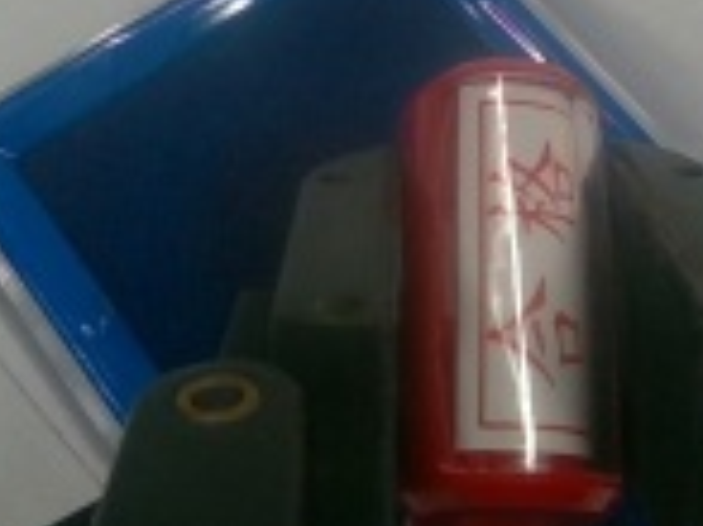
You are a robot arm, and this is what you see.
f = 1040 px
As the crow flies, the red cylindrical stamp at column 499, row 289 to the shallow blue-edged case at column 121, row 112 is 8.0cm.
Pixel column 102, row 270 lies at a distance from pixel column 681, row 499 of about 8.8cm.
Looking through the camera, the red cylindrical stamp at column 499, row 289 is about 8.8cm away.
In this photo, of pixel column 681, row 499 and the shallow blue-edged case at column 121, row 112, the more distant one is the shallow blue-edged case at column 121, row 112.
